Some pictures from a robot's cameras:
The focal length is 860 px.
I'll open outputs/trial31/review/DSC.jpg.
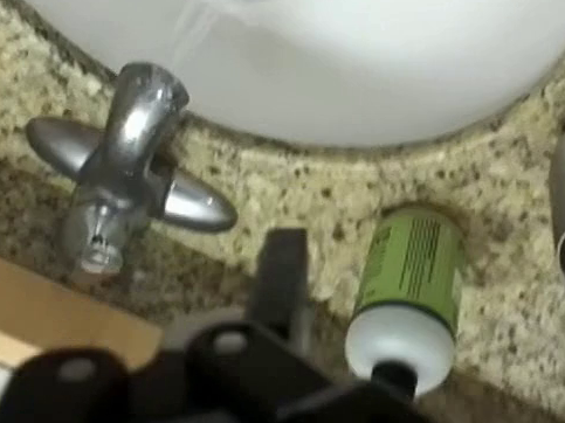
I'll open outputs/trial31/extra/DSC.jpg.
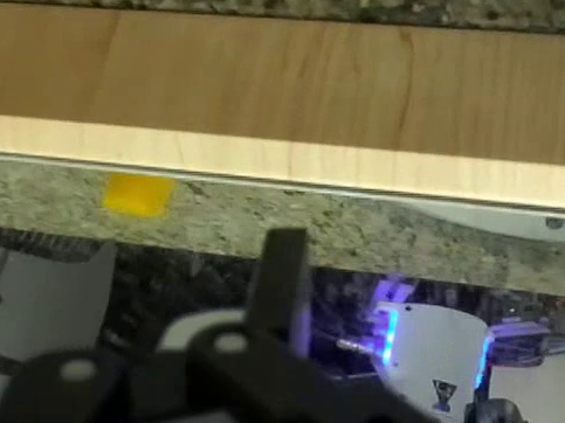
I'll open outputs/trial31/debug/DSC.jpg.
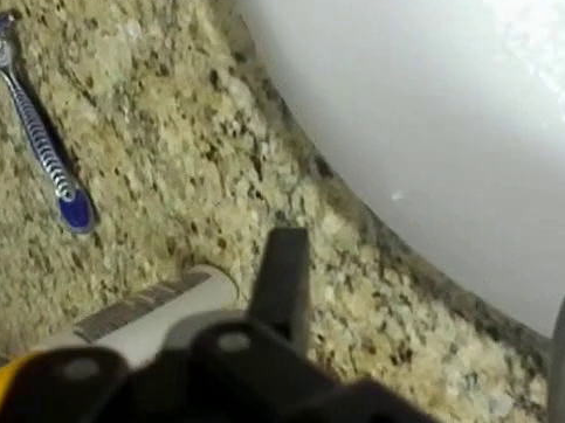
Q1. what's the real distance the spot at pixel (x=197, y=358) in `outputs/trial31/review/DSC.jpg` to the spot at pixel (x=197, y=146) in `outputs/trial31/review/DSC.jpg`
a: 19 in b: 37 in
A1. a

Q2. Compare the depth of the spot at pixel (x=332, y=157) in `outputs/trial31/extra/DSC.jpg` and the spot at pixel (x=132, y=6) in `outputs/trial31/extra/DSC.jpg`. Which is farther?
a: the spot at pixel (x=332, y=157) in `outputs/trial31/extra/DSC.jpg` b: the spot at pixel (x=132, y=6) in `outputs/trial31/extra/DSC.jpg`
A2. b

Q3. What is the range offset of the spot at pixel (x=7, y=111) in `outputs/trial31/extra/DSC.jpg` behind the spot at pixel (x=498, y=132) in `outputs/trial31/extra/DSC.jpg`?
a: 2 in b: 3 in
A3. a

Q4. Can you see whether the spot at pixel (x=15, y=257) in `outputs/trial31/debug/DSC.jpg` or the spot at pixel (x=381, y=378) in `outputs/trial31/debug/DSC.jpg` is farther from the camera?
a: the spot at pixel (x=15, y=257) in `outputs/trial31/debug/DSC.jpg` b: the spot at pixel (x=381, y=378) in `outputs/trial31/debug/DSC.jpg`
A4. a

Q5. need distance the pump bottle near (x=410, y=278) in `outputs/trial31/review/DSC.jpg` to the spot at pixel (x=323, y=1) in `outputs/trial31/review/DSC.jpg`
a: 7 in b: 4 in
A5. a

